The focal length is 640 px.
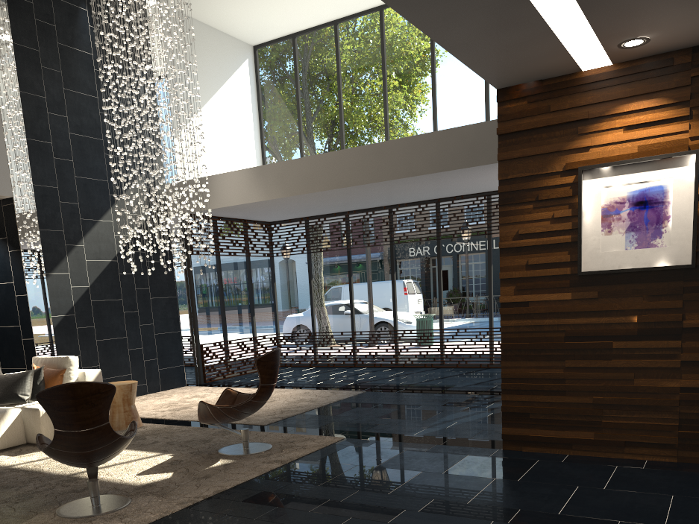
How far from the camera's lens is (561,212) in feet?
16.5

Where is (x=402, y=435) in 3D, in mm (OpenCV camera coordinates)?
(506, 1618, 5910)

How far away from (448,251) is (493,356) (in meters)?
1.90

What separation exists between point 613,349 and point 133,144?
7113 mm

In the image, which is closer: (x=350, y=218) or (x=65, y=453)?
(x=65, y=453)

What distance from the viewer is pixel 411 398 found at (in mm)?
8025

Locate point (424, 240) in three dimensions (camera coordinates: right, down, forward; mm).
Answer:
(1261, -332, 11190)

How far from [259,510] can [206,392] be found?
592cm

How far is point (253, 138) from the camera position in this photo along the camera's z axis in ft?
41.9

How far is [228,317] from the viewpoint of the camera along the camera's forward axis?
11609 millimetres

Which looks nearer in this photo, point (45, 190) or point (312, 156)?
point (45, 190)

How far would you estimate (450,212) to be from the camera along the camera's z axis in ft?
36.3

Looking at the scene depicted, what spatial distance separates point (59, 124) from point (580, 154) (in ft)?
22.9

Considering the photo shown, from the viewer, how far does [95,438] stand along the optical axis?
3.96 metres

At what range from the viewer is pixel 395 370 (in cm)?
1111

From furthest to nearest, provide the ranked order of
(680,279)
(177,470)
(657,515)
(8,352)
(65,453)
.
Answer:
(8,352) > (177,470) > (680,279) > (65,453) > (657,515)

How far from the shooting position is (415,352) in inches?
442

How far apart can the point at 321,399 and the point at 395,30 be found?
646 cm

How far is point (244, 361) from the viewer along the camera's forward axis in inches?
460

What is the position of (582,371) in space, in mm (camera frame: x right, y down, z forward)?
(1788, 828, 4895)

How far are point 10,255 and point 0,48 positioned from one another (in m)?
2.44

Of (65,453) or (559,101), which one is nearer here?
(65,453)

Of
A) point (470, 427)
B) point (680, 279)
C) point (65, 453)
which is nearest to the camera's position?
point (65, 453)
